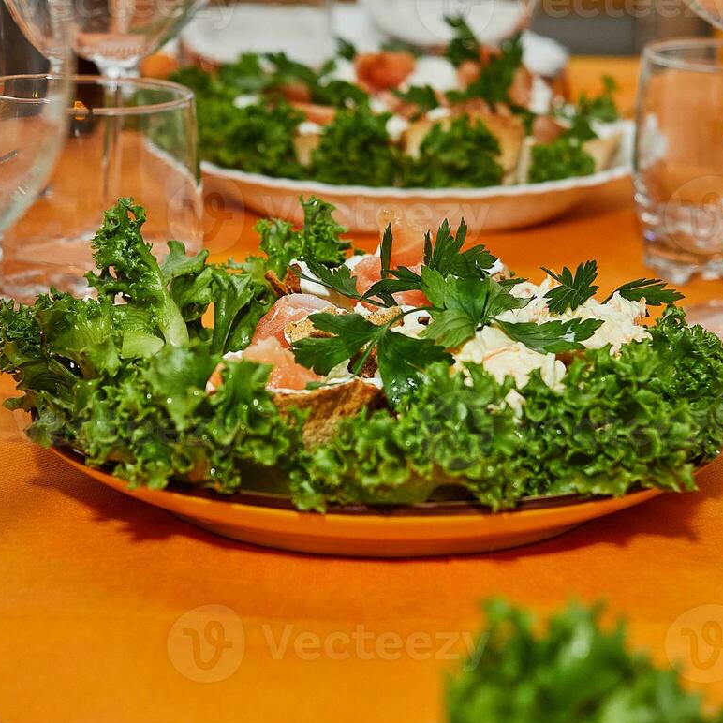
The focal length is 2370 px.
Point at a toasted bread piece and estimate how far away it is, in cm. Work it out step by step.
Position in the image: (328, 406)
Edges: (279, 409), (380, 392)
Size in the image = sqrt((380 - 279)**2 + (409 - 392)**2) = 102 px
Physical size ~ 4.2 cm
Depth = focal length * physical size / size in the image = 2370 * 4.2 / 102 = 97.6 cm
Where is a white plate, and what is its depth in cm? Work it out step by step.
Position in the image: (415, 199)
Edges: (206, 190), (620, 181)
Size in the image = sqrt((620 - 206)**2 + (190 - 181)**2) = 414 px
Physical size ~ 25.1 cm
Depth = focal length * physical size / size in the image = 2370 * 25.1 / 414 = 143.7 cm
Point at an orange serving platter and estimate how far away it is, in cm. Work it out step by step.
Position in the image: (370, 520)
Edges: (52, 450), (659, 492)
Size in the image = sqrt((659 - 52)**2 + (492 - 450)**2) = 608 px
Physical size ~ 24.5 cm
Depth = focal length * physical size / size in the image = 2370 * 24.5 / 608 = 95.5 cm
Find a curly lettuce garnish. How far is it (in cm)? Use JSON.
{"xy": [375, 449], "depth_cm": 92.5}
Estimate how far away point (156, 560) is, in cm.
97.9
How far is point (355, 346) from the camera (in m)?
0.990
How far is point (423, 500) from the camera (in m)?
0.947
